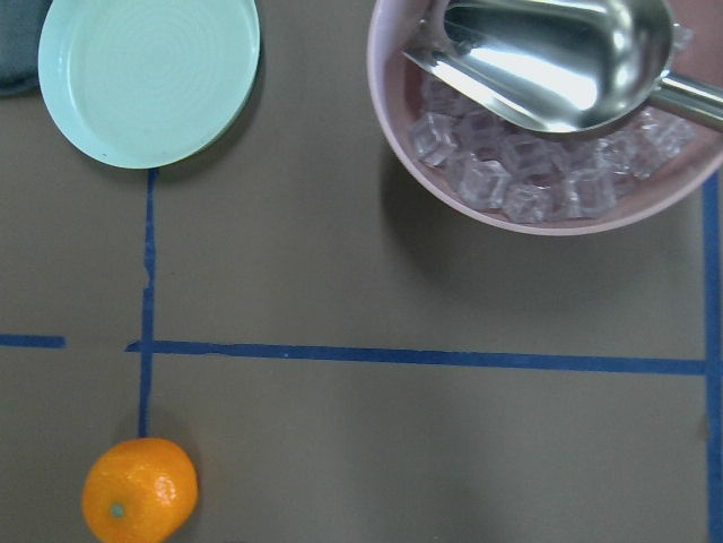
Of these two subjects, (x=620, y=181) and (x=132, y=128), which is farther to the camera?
(x=132, y=128)

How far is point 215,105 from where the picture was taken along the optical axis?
40.7 cm

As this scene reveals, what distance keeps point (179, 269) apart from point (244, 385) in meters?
0.104

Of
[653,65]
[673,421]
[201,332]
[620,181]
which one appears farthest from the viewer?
[201,332]

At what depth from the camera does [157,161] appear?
40.3 cm

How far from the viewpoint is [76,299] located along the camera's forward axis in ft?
1.388

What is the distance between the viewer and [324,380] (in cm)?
38.4

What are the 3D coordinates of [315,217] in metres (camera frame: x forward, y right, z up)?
(0.392, -0.035, 0.039)

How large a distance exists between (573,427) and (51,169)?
45.2cm

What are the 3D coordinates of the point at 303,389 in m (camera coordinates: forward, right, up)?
(0.387, -0.044, -0.089)

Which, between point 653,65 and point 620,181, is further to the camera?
point 620,181

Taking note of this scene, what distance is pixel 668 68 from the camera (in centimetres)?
25.7

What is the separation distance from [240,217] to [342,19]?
0.557 feet

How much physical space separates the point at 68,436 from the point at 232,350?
0.156 m

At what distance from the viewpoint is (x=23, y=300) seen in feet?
1.416

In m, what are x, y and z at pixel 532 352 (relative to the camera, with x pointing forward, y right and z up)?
(0.361, 0.117, -0.057)

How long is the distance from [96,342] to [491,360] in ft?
1.011

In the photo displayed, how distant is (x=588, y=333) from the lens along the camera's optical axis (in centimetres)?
35.5

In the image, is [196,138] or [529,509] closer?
[529,509]

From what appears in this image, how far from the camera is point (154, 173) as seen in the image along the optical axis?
417mm

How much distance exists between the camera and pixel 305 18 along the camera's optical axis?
0.402 m

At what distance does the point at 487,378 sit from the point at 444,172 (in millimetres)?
146

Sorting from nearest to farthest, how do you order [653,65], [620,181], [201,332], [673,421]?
[653,65] < [620,181] < [673,421] < [201,332]
